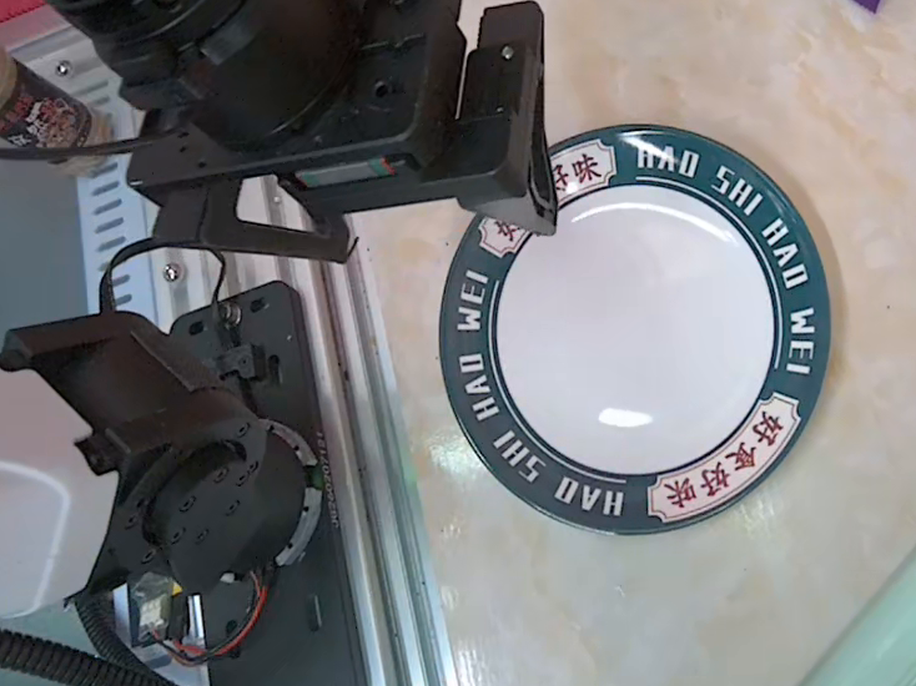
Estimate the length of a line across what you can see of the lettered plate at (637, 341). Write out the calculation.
True size ≈ 18.3 cm
Opposite edges: (489, 468), (788, 197)
Apparent size = √((788 - 489)² + (468 - 197)²) = 404 px
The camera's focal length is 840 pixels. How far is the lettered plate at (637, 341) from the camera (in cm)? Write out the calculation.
Depth = focal length × true size / apparent size = 840 × 18.3 / 404 = 38.0 cm
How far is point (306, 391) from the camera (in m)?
0.414
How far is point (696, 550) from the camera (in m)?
0.370
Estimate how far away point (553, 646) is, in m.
0.369
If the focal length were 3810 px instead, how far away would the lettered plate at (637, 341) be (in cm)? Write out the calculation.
Depth = focal length × true size / apparent size = 3810 × 18.3 / 404 = 172.6 cm
